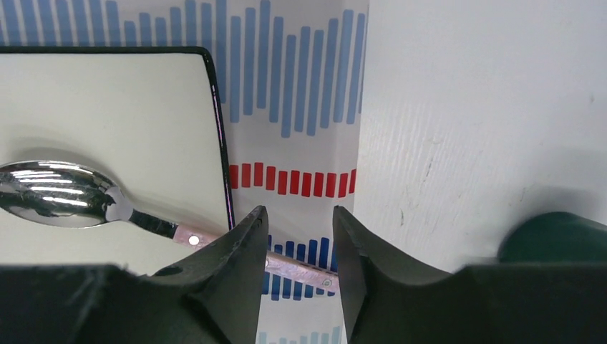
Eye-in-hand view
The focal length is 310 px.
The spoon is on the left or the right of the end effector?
left
